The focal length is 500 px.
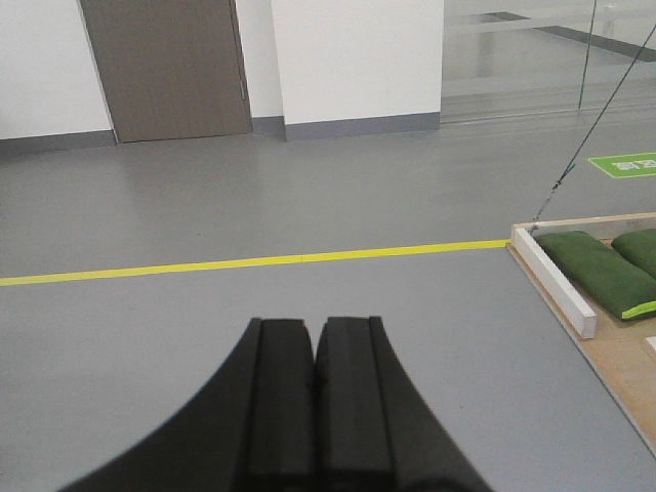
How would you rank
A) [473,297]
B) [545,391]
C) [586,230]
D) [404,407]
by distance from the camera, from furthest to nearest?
[586,230]
[473,297]
[545,391]
[404,407]

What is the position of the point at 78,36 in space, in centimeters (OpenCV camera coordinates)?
(-143.5, -112.3, 303.0)

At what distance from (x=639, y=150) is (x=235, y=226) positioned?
199.5 cm

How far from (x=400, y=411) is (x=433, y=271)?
1.663 metres

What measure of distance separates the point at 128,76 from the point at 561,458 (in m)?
3.025

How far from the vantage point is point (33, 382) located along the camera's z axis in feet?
4.566

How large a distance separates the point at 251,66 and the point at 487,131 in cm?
146.5

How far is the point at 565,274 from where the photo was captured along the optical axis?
156.6 centimetres

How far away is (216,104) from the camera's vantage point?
3.216 metres

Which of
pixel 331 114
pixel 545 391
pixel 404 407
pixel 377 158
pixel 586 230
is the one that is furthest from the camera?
pixel 331 114

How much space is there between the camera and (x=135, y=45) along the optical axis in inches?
120.20

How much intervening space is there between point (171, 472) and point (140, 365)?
4.806 ft

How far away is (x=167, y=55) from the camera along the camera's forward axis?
3.084 meters

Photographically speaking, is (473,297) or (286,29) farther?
(286,29)

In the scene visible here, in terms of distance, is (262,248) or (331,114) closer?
(262,248)

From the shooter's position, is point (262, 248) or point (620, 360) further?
point (262, 248)

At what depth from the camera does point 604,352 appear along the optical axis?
1.293 metres

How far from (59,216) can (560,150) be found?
2.479 m

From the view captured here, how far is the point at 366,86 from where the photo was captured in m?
2.940

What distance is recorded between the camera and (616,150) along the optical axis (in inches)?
99.10

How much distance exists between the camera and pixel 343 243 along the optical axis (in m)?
1.935

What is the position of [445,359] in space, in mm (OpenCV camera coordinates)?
(336, 358, 1334)

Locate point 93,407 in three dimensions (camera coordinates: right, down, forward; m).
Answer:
(-0.573, 0.470, 1.294)
